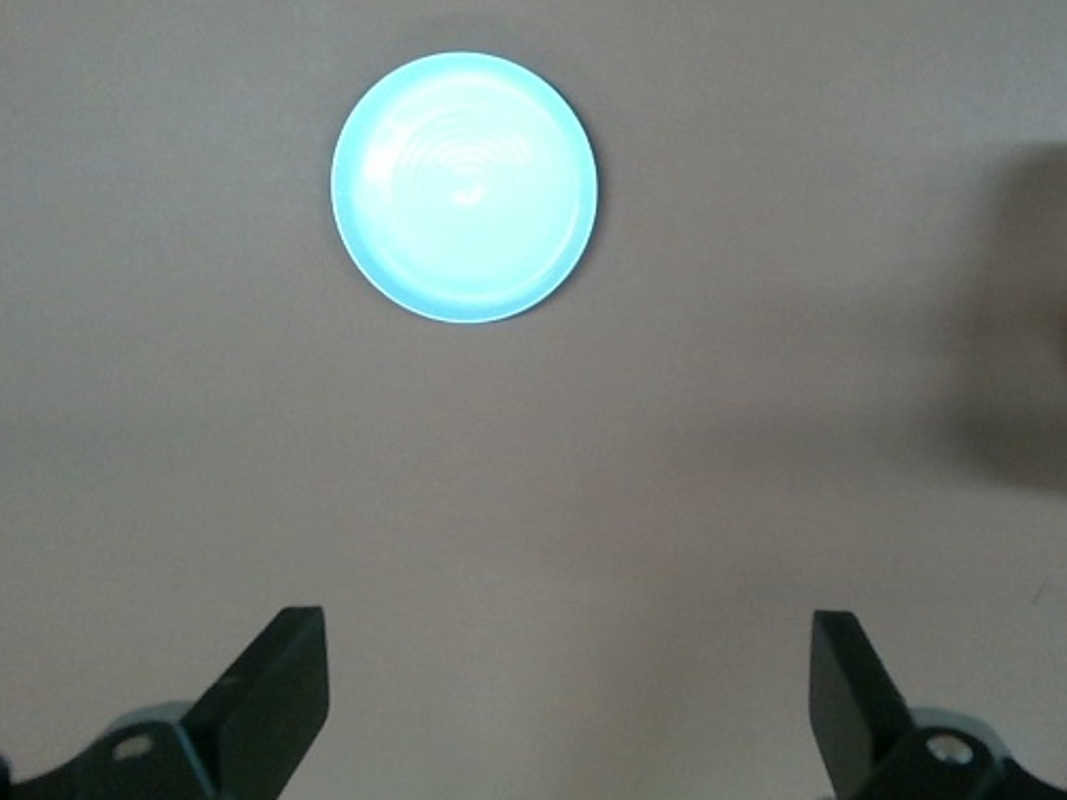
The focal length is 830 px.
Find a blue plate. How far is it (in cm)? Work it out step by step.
Location: (467, 189)
Endpoints: (464, 54), (464, 323)
Span in pixels = 323 - 54 = 269 px
Physical span ~ 18.6 cm
Distance from the camera = focal length * physical span / span in pixels = 830 * 18.6 / 269 = 57.4 cm
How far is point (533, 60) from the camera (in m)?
0.573
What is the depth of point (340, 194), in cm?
57.5
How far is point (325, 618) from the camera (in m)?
0.639
